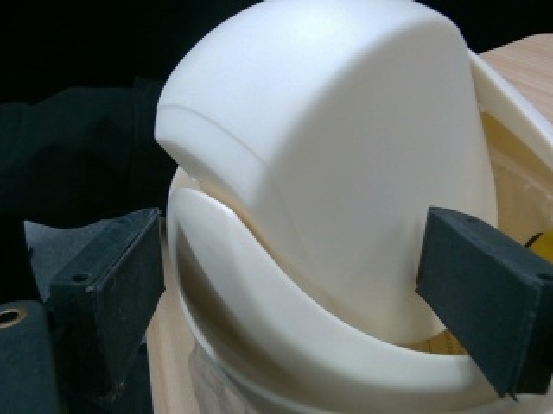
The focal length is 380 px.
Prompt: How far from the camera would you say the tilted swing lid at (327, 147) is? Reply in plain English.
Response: The tilted swing lid at (327, 147) is at a depth of 0.094 meters.

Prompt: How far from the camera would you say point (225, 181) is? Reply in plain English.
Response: Point (225, 181) is at a depth of 0.091 meters.

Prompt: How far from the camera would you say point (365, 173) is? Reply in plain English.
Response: Point (365, 173) is at a depth of 0.101 meters.

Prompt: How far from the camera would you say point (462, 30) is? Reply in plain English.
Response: Point (462, 30) is at a depth of 1.429 meters.

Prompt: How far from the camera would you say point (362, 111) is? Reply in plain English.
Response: Point (362, 111) is at a depth of 0.097 meters.

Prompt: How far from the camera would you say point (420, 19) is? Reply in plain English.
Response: Point (420, 19) is at a depth of 0.103 meters.

